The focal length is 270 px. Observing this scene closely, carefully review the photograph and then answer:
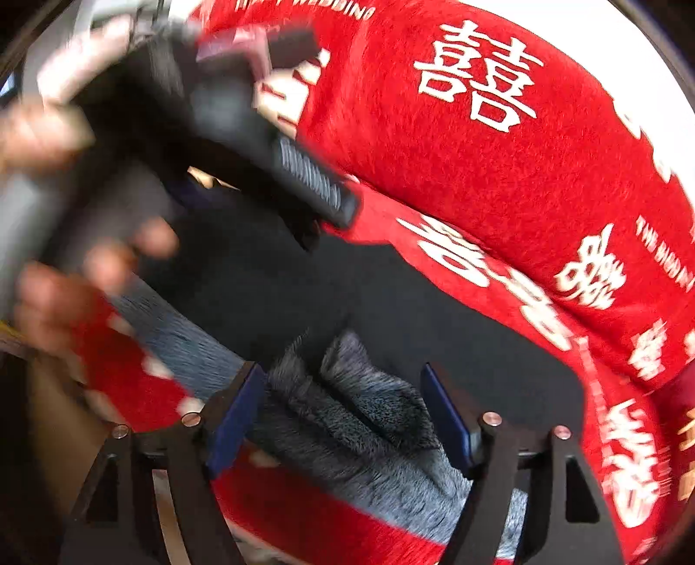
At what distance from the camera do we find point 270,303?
0.214 meters

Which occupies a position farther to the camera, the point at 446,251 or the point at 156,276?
the point at 446,251

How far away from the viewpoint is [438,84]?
366mm

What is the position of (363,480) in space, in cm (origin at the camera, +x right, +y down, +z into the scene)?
(1.5, 12.0, 14.3)

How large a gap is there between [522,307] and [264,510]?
434mm

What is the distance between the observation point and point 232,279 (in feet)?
0.715

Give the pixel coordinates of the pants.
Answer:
[391,296]

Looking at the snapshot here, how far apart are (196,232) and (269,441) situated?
21.0 cm

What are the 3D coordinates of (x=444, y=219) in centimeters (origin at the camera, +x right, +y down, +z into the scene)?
(20.3, -14.8, 48.1)

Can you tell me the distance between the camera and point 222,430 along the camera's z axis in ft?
0.232

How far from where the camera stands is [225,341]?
0.180 m

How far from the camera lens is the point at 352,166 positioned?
19.86 inches

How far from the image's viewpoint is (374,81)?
1.347 feet

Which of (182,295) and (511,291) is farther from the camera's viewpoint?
(511,291)

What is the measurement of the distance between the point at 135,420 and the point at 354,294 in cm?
22.5

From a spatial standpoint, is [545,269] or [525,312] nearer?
[525,312]

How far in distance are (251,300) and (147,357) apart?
0.367ft

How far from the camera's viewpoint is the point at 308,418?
158mm
